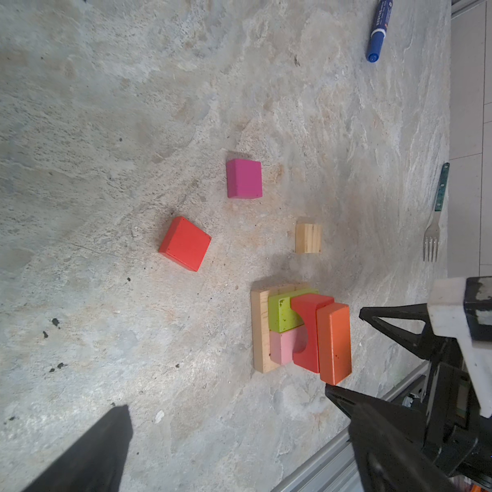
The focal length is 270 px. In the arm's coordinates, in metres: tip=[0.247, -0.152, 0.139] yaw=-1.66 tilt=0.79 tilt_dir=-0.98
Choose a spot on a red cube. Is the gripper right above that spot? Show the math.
Red cube: pixel (185, 243)
Where the gripper would land: (122, 338)
Offset right in the image ≈ 0.040 m
Offset up in the image ≈ 0.064 m
Image right, in the arm's axes = (cos(yaw), sin(yaw)) = (cos(-1.66), sin(-1.66)) = (-0.089, -0.996)
Image up, in the arm's axes = (-sin(yaw), cos(yaw)) = (0.996, -0.089)
Move = offset right × image right + offset up × image up = 0.040 × (-0.089, -0.996) + 0.064 × (0.996, -0.089) = (0.060, -0.046) m
Goal = tip + move = (0.247, -0.152) + (0.060, -0.046) = (0.307, -0.198) m
Length of the move = √(0.060² + (-0.046)²) = 0.076 m
Lined up (within 0.02 m)? 0.076 ≥ 0.02, so no
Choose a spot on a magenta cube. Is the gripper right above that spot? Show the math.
Magenta cube: pixel (244, 178)
Where the gripper would land: (122, 338)
Offset right in the image ≈ 0.096 m
Offset up in the image ≈ 0.119 m
Image right, in the arm's axes = (cos(yaw), sin(yaw)) = (cos(-1.66), sin(-1.66)) = (-0.089, -0.996)
Image up, in the arm's axes = (-sin(yaw), cos(yaw)) = (0.996, -0.089)
Move = offset right × image right + offset up × image up = 0.096 × (-0.089, -0.996) + 0.119 × (0.996, -0.089) = (0.110, -0.106) m
Goal = tip + move = (0.247, -0.152) + (0.110, -0.106) = (0.357, -0.258) m
Length of the move = √(0.110² + (-0.106)²) = 0.153 m
Lined up (within 0.02 m)? 0.153 ≥ 0.02, so no
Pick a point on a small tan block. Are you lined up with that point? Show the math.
Small tan block: pixel (307, 238)
Where the gripper would land: (122, 338)
Offset right in the image ≈ 0.188 m
Offset up in the image ≈ 0.075 m
Image right, in the arm's axes = (cos(yaw), sin(yaw)) = (cos(-1.66), sin(-1.66)) = (-0.089, -0.996)
Image up, in the arm's axes = (-sin(yaw), cos(yaw)) = (0.996, -0.089)
Move = offset right × image right + offset up × image up = 0.188 × (-0.089, -0.996) + 0.075 × (0.996, -0.089) = (0.058, -0.194) m
Goal = tip + move = (0.247, -0.152) + (0.058, -0.194) = (0.305, -0.346) m
Length of the move = √(0.058² + (-0.194)²) = 0.202 m
Lined up (within 0.02 m)? 0.202 ≥ 0.02, so no
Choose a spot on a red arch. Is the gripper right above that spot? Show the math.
Red arch: pixel (306, 315)
Where the gripper would land: (122, 338)
Offset right in the image ≈ 0.143 m
Offset up in the image ≈ 0.006 m
Image right, in the arm's axes = (cos(yaw), sin(yaw)) = (cos(-1.66), sin(-1.66)) = (-0.089, -0.996)
Image up, in the arm's axes = (-sin(yaw), cos(yaw)) = (0.996, -0.089)
Move = offset right × image right + offset up × image up = 0.143 × (-0.089, -0.996) + 0.006 × (0.996, -0.089) = (-0.007, -0.143) m
Goal = tip + move = (0.247, -0.152) + (-0.007, -0.143) = (0.240, -0.295) m
Length of the move = √((-0.007)² + (-0.143)²) = 0.143 m
Lined up (within 0.02 m)? 0.143 ≥ 0.02, so no
